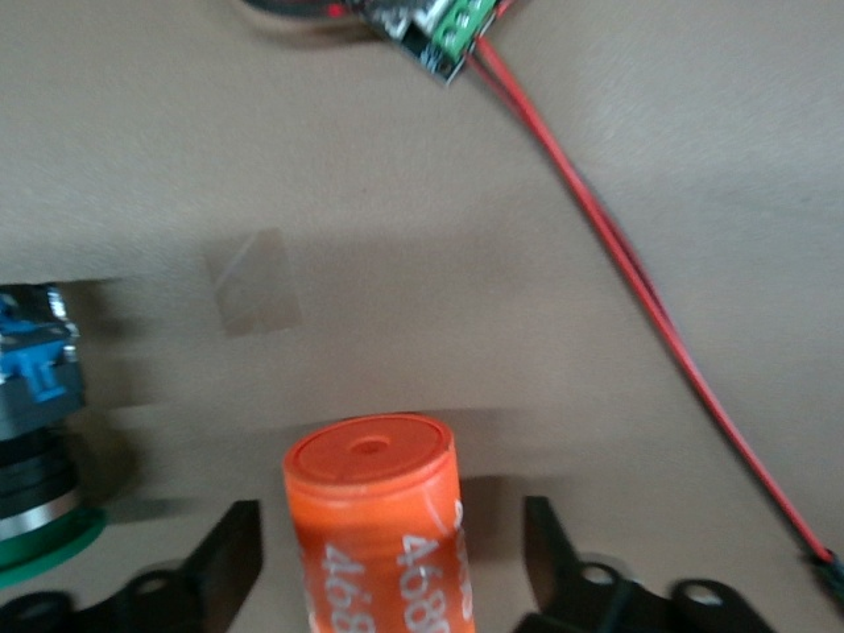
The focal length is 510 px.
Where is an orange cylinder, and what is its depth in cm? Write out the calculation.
Position in the image: (371, 482)
Edges: (298, 538), (460, 520)
Size in the image = √((460 - 298)² + (538 - 520)²) = 163 px
Real size ≈ 4.0 cm
Depth = focal length × real size / size in the image = 510 × 4.0 / 163 = 12.5 cm
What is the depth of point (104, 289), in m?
0.151
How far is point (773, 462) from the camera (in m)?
0.163
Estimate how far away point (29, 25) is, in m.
0.138
